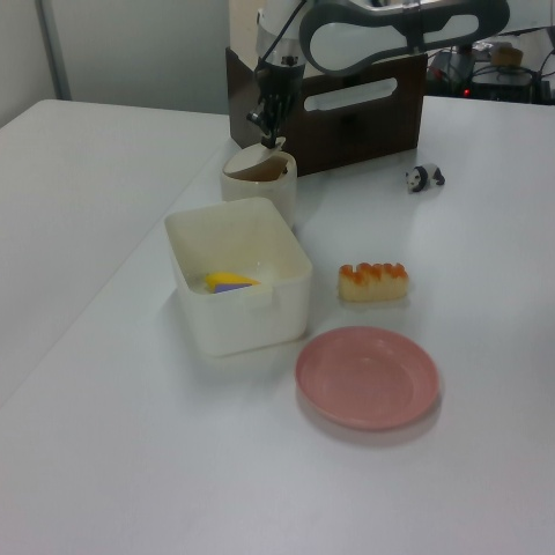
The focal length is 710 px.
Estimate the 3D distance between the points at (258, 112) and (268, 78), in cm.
6.1
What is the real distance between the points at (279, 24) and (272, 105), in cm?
14.8
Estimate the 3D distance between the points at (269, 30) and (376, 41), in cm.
18.9
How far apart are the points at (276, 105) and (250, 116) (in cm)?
4.8
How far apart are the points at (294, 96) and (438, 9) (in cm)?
35.4
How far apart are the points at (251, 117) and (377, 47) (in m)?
0.275
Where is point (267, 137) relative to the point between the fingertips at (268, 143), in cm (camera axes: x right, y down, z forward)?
-0.4, -0.7, -2.8
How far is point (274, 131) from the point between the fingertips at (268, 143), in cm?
4.2
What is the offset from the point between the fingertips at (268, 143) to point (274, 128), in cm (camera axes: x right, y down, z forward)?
0.7, -1.7, -4.4
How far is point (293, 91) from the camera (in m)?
1.116
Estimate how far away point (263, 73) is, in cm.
110.1
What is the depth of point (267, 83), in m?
1.105
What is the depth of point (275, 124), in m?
1.187
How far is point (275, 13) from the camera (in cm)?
101.0
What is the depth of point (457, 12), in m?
0.866
